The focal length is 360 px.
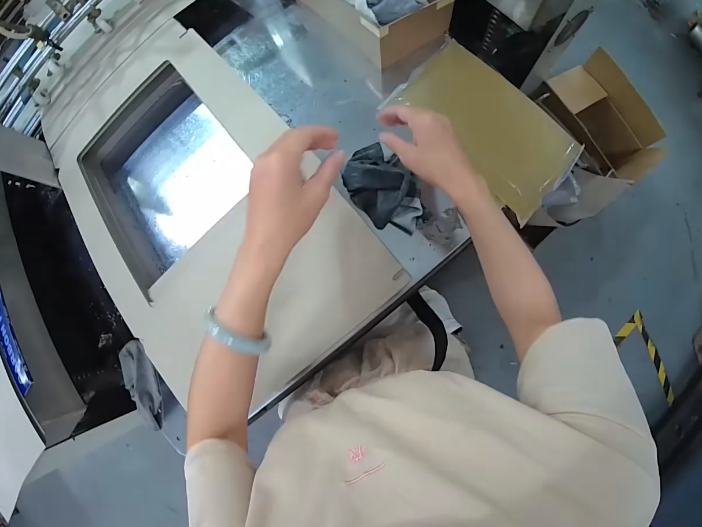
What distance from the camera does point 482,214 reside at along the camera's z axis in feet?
1.174

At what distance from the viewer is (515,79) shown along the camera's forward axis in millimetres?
578

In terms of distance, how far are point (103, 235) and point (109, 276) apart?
64mm

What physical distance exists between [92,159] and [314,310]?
52.3cm

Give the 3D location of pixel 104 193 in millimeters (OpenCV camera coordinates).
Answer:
(-430, -129, 507)

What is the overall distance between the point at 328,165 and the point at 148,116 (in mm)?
485

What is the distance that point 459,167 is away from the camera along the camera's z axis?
0.356 meters

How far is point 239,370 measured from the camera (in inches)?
12.53

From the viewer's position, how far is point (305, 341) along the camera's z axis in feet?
1.416

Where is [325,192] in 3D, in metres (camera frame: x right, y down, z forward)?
(-0.023, -0.063, 0.315)

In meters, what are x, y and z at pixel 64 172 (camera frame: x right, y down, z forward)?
(-0.511, -0.170, 0.469)

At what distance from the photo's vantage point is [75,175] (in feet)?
1.527

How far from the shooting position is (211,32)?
565mm

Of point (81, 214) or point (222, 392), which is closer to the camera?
point (222, 392)

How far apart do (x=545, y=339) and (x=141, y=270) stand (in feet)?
1.802

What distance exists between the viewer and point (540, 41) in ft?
1.570

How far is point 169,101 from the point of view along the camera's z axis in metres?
0.570

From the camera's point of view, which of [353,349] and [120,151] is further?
[120,151]

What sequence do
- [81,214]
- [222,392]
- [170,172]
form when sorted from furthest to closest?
1. [170,172]
2. [81,214]
3. [222,392]

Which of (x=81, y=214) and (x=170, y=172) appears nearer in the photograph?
(x=81, y=214)

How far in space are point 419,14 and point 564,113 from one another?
1.760 feet

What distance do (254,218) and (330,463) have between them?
0.217 meters

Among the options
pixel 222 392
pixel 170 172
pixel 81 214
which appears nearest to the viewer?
pixel 222 392
